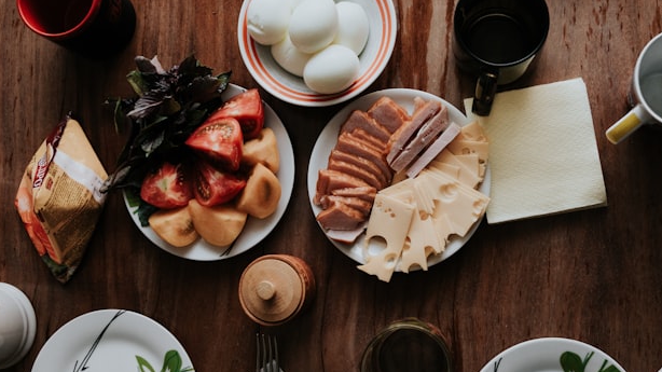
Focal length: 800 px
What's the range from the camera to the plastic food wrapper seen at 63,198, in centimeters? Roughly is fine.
Depth: 81 centimeters.

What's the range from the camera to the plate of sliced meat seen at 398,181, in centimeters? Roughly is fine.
Depth: 81 centimeters.

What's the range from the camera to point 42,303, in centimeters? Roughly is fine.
Depth: 85 centimeters.

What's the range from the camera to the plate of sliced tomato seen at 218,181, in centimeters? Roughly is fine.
Depth: 79 centimeters.

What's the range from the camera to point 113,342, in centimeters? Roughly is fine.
Depth: 83 centimeters.

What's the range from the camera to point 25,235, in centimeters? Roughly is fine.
Depth: 86 centimeters.

